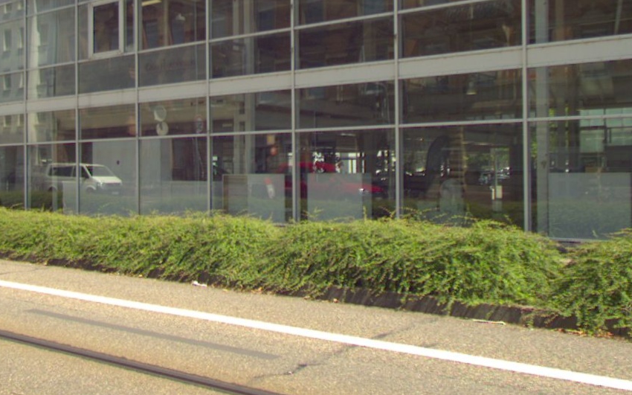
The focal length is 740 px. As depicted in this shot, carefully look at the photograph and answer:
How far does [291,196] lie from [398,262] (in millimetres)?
7567

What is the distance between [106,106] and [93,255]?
7477mm

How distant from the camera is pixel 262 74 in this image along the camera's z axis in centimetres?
1536

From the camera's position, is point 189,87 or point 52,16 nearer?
point 189,87

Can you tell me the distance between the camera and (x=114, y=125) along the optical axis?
18892mm

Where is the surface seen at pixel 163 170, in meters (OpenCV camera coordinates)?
(-3.61, -0.61, 17.18)

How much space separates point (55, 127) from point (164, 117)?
415cm

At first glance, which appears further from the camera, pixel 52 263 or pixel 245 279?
pixel 52 263

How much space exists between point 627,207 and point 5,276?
9650 mm

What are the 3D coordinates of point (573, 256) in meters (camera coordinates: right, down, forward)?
(2.55, 0.57, 8.22)

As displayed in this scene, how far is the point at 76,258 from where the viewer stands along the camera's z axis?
36.2ft

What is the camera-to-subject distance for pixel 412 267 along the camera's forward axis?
835cm

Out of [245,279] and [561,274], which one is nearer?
[561,274]

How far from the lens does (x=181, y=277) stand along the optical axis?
9.77 m

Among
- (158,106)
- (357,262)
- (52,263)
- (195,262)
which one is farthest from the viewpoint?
(158,106)

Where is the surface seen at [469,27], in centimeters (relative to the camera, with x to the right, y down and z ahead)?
(536, -597, 2780)

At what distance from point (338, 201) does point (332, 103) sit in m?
6.04

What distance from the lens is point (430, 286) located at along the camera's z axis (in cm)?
819

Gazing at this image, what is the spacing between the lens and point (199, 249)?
9922 mm

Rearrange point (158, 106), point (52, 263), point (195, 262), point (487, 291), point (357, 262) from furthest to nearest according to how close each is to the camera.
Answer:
point (158, 106)
point (52, 263)
point (195, 262)
point (357, 262)
point (487, 291)

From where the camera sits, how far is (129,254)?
10481mm

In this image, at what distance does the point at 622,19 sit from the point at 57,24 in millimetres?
17508

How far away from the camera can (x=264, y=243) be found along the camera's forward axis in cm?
983
